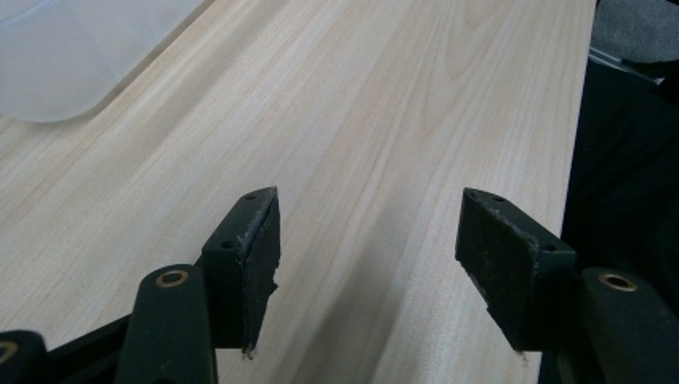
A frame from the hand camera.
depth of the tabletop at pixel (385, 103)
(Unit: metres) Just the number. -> 0.166
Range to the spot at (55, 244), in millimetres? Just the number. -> 121
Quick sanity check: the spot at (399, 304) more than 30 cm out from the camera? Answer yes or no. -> no
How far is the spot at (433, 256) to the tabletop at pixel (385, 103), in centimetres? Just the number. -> 7.5
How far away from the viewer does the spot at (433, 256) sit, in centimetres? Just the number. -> 13.7
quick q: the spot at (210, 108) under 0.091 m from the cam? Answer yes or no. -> no
